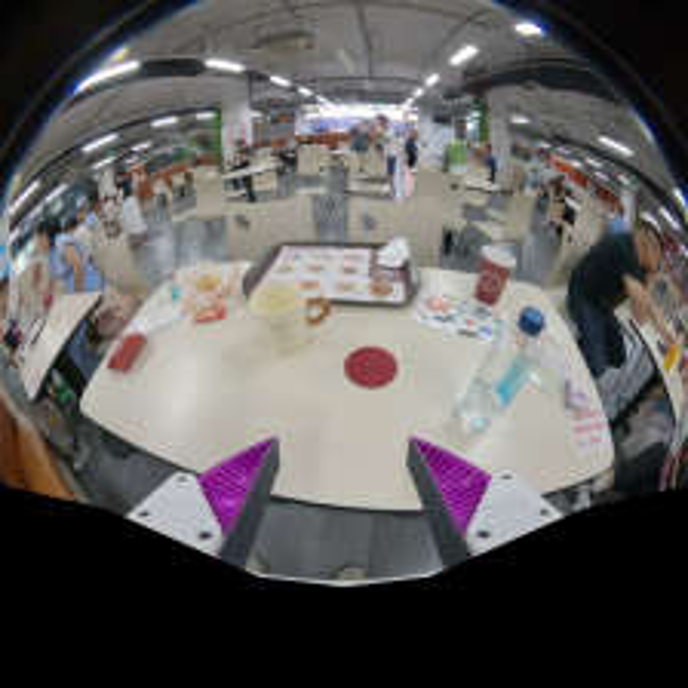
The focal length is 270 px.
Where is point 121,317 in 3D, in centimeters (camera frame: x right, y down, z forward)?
(-109.1, -12.0, 94.8)

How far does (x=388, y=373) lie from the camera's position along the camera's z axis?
1.452 feet

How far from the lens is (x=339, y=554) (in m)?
0.807

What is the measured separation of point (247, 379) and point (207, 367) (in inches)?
3.69

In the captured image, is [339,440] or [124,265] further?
[124,265]

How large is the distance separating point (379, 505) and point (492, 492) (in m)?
0.261

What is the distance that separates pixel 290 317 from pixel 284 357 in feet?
0.311

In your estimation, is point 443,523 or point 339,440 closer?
point 443,523

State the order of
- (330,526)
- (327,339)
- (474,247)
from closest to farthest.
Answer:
(327,339)
(330,526)
(474,247)

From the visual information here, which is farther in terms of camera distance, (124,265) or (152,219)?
(152,219)

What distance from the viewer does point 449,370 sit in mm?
446

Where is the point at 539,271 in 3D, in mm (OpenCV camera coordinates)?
(2252, -824, 2432)

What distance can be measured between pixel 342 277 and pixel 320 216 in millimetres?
3010

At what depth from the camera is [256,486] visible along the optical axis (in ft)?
0.316

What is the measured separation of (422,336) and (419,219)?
53.7 centimetres

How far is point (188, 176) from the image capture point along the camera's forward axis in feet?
13.814

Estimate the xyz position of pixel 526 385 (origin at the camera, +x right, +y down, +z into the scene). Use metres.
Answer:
(0.338, 0.080, 0.413)

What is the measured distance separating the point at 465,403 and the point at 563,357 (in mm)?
350

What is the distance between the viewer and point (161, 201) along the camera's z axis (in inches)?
165.52

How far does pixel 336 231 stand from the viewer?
2.829 m

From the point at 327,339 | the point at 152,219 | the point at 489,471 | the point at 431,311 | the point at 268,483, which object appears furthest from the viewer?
the point at 152,219

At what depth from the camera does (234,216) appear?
0.861 meters

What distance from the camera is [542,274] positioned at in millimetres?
2388
